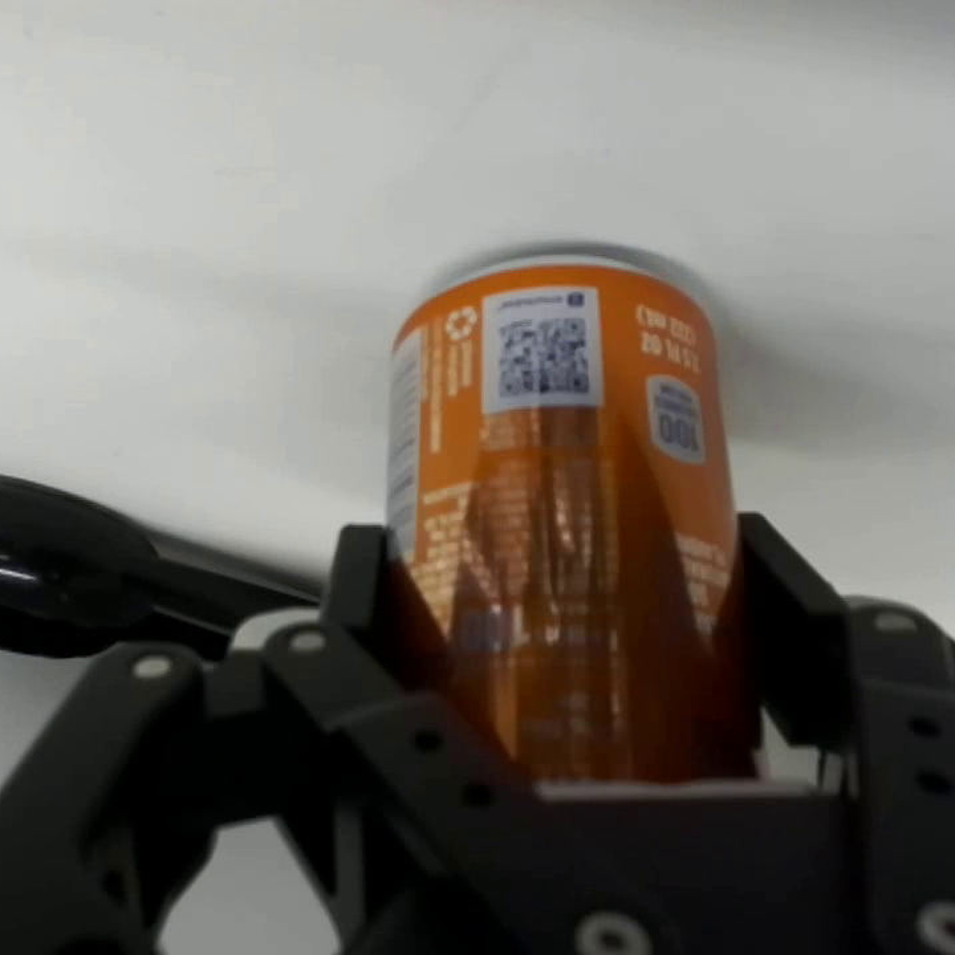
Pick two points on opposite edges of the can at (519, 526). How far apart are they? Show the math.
True span ≈ 5.2 cm
Opposite edges: (392, 541), (733, 502)
Span in the image = √((733 − 392)² + (541 − 502)²) = 343 px
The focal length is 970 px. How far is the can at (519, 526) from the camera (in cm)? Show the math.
Depth = focal length × true span ÷ span in the image = 970 × 5.2 ÷ 343 = 14.7 cm
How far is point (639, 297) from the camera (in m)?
0.152
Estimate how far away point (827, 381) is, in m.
0.183
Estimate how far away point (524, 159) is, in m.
0.146
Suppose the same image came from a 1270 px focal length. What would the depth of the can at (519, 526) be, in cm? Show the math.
Depth = focal length × true span ÷ span in the image = 1270 × 5.2 ÷ 343 = 19.3 cm
